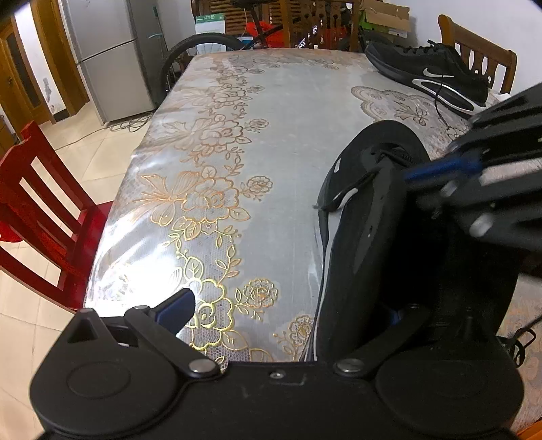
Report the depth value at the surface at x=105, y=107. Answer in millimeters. 1496 mm
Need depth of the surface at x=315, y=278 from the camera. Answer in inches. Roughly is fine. 8 in
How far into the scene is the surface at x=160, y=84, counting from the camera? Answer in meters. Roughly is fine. 1.22 m
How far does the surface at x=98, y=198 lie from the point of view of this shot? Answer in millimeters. 1230 mm
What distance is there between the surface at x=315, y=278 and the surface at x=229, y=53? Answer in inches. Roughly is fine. 23 in
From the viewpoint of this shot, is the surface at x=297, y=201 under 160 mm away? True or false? false
